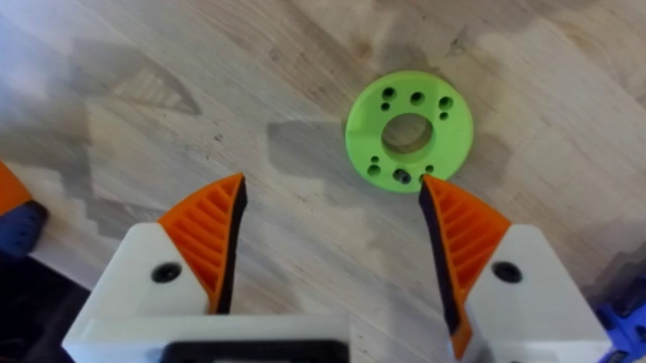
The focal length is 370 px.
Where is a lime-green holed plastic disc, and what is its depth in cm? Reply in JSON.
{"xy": [407, 92], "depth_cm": 25.4}
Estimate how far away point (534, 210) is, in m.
0.30
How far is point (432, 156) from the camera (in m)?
0.27
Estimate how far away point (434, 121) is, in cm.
26.1
